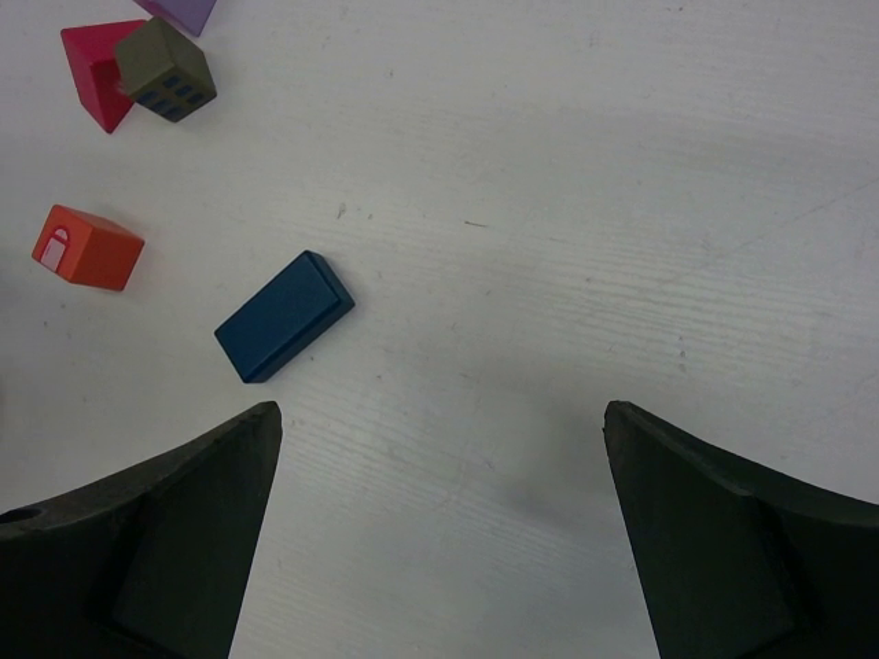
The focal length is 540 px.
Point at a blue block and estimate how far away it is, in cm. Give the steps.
Position in the image: (306, 298)
Edge pixels: (231, 360), (335, 274)
Span in pixels = sqrt((335 - 231)^2 + (360 - 274)^2) = 135 px
Actual span: about 6.0 cm
Depth = focal length * actual span / span in pixels = 540 * 6.0 / 135 = 24.0 cm
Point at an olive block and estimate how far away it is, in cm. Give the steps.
Position in the image: (162, 67)
Edge pixels: (129, 95), (197, 48)
Span in pixels = sqrt((197 - 129)^2 + (95 - 48)^2) = 83 px
Actual span: about 4.0 cm
Depth = focal length * actual span / span in pixels = 540 * 4.0 / 83 = 26.0 cm
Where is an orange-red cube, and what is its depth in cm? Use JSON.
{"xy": [84, 247], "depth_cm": 24.7}
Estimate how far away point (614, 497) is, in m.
0.20
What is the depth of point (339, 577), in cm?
22.9
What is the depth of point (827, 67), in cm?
18.7
